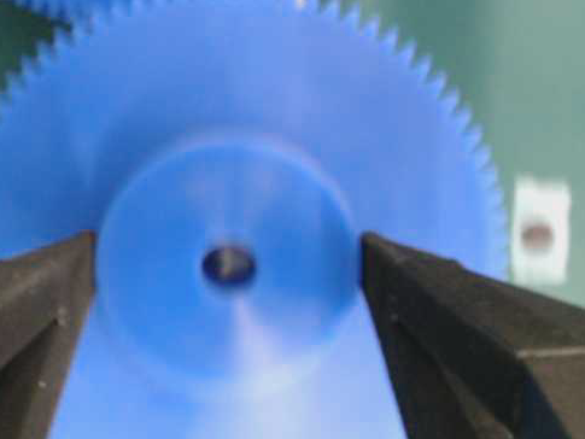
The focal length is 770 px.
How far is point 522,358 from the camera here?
86mm

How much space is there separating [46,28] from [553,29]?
163 millimetres

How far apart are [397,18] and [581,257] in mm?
98

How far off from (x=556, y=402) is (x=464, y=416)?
0.134 ft

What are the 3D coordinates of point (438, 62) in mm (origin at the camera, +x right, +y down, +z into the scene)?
(47, -50, 249)

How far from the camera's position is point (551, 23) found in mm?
249

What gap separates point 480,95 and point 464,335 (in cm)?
16.4

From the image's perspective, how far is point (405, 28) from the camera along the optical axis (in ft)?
0.813

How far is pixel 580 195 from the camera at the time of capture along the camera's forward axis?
0.834 ft

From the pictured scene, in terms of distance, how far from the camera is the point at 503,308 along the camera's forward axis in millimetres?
103

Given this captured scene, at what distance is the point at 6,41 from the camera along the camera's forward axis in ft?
0.805

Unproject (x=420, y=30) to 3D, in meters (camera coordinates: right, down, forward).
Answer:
(0.041, -0.060, 0.248)

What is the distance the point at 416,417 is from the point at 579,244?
0.148 m

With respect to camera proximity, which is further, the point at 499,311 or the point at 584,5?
the point at 584,5

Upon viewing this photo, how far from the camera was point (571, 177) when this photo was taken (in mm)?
253

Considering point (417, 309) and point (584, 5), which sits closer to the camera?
point (417, 309)

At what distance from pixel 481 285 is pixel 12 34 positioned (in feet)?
0.624

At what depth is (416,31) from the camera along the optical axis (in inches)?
9.76

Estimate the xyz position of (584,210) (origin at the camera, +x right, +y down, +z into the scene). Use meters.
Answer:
(0.095, -0.003, 0.255)

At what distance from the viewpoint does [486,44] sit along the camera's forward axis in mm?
249
